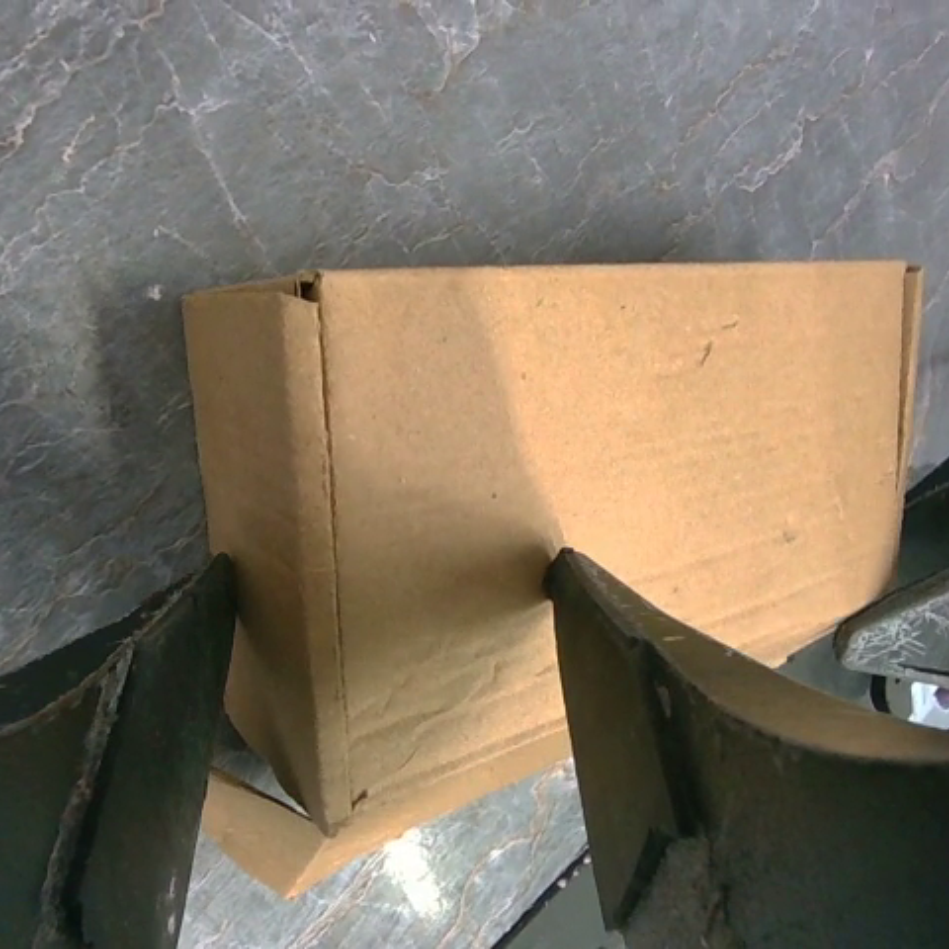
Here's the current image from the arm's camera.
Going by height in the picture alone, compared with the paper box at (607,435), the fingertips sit lower.
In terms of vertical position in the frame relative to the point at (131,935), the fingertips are further up.
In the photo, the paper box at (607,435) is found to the right of the gripper.
